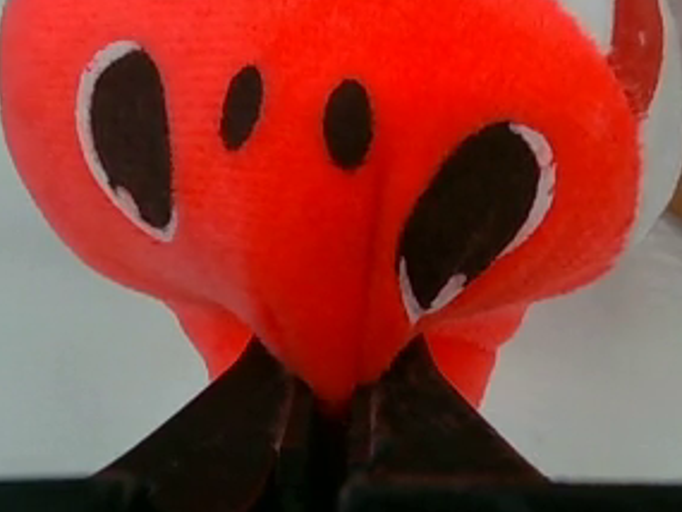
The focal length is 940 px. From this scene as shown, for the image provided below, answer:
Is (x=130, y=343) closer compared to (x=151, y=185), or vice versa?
(x=151, y=185)

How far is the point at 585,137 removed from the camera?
0.10 meters

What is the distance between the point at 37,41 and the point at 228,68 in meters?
0.02

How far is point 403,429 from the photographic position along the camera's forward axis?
89 millimetres

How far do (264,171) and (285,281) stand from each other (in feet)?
0.04

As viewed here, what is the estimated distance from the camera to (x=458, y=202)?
9.9 cm

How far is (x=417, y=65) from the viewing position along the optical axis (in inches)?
3.67

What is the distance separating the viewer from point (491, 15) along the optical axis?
3.66 inches

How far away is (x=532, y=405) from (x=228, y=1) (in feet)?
0.62

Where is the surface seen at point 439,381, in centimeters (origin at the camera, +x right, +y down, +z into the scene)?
(1.1, 1.3, 10.2)

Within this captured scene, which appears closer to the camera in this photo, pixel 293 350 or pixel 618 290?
pixel 293 350

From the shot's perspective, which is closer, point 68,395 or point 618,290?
point 618,290

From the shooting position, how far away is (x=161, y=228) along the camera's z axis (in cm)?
10.2

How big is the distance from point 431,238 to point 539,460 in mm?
174

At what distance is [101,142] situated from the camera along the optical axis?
101mm

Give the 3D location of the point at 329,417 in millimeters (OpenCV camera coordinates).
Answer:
(-1, 16, 97)

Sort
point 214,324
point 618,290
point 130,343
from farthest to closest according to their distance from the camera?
point 130,343 → point 618,290 → point 214,324

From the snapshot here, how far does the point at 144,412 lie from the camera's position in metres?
0.29

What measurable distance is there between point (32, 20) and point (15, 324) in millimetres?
214

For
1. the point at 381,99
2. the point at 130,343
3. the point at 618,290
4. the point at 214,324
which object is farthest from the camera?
the point at 130,343

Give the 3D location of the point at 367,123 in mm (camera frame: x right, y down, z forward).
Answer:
(3, -13, 94)

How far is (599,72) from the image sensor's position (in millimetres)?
97
